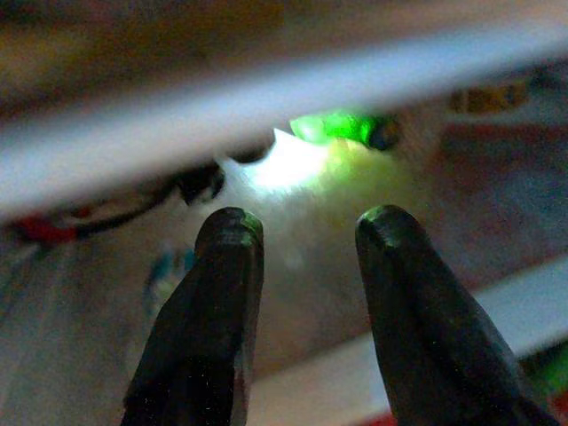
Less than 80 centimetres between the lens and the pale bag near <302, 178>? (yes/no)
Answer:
yes
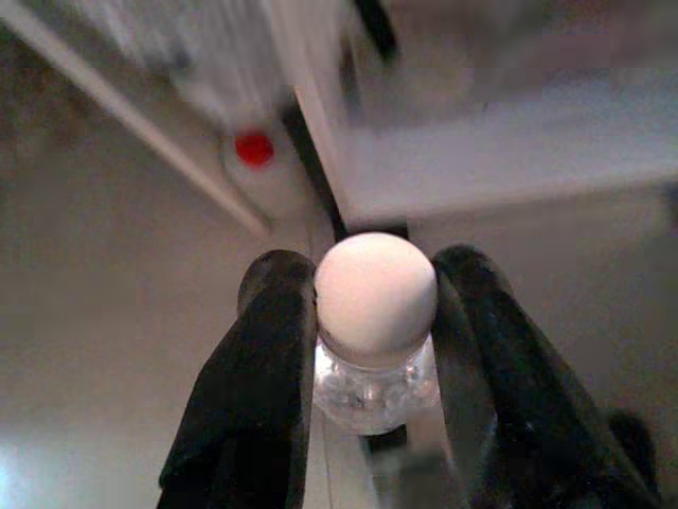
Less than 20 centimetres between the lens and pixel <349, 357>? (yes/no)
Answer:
yes
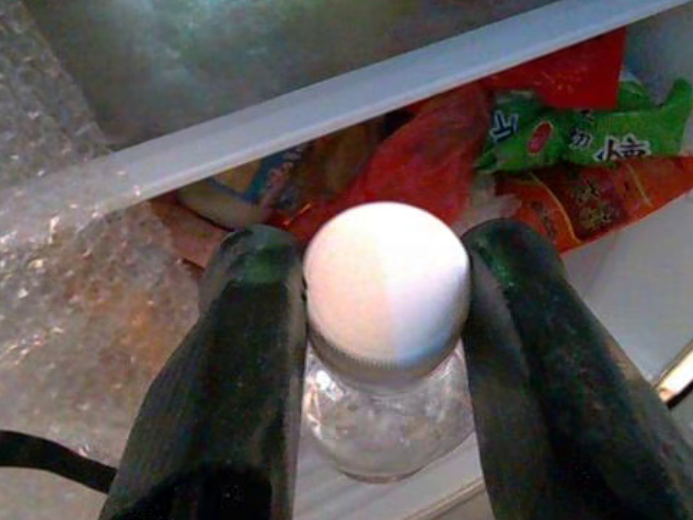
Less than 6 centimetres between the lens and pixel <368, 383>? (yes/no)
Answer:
no
